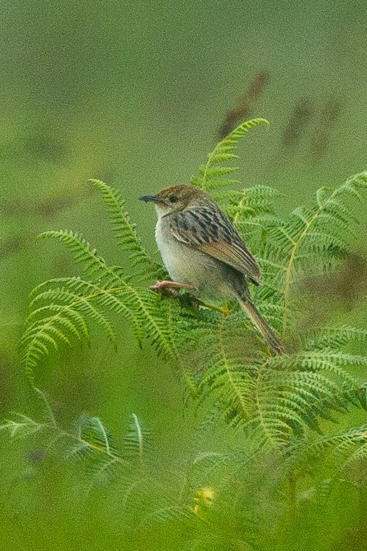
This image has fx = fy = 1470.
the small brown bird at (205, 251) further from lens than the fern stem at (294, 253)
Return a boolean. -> true
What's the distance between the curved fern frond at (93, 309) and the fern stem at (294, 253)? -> roughly 0.123 metres
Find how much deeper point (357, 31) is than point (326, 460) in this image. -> roughly 0.520 metres
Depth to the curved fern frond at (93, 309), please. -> roughly 0.714 metres
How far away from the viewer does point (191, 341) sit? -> roughly 0.737 metres
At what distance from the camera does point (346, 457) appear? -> roughly 0.668 metres
